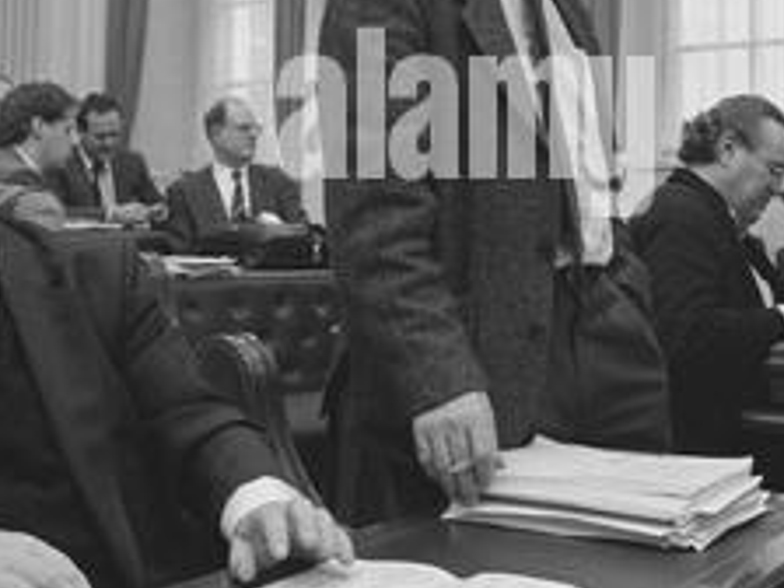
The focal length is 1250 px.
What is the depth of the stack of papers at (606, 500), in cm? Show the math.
Opposite edges: (490, 482), (768, 508)
True span: about 26.6 cm
Apparent span = sqrt((768 - 490)^2 + (508 - 482)^2) = 279 px
Distance = focal length * true span / apparent span = 1250 * 26.6 / 279 = 119.2 cm
